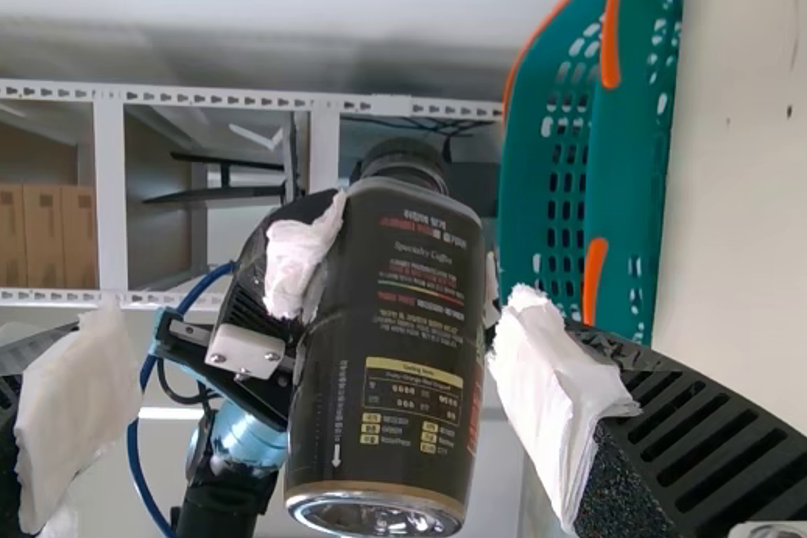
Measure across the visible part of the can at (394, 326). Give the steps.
Physical span ≈ 13.2 cm
Endpoints: (371, 536), (410, 183)
Span in pixels = √((410 − 371)² + (536 − 183)²) = 355 px
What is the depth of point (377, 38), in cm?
106.6
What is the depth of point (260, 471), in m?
0.42
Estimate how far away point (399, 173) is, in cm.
25.9
